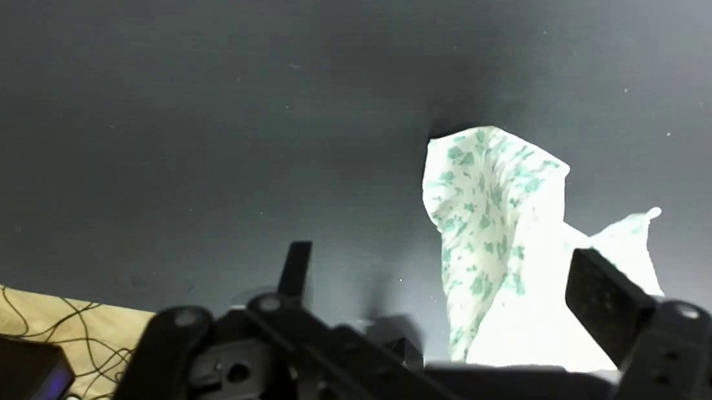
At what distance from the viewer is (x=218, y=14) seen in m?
0.380

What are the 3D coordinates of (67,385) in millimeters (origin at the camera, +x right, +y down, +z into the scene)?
(-1361, 877, 2213)

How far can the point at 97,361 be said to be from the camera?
216.3 centimetres

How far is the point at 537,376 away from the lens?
0.307 feet

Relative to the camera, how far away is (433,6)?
35.5cm

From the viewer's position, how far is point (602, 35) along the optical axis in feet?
1.156

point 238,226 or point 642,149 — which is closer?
point 642,149

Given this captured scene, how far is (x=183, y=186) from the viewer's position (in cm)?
49.0

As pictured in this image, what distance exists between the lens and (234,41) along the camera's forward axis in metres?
0.392

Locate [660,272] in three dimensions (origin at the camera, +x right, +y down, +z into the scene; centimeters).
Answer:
(30.4, 7.3, 47.4)

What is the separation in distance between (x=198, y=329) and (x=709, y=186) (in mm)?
462

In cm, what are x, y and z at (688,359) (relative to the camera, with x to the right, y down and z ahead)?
(6.3, 3.1, 9.0)

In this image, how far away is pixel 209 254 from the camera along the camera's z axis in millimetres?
544

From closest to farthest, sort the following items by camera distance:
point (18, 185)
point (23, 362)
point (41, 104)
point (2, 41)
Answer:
point (2, 41)
point (41, 104)
point (18, 185)
point (23, 362)

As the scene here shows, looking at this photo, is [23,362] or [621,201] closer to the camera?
[621,201]

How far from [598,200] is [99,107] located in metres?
0.472

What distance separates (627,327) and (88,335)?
7.728 ft

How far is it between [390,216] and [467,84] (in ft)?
0.505

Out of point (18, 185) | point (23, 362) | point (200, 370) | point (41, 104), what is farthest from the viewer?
point (23, 362)

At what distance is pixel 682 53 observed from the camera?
352 mm

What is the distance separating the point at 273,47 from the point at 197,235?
0.242 meters

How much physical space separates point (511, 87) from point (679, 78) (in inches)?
4.83

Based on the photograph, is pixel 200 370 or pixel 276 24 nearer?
pixel 200 370
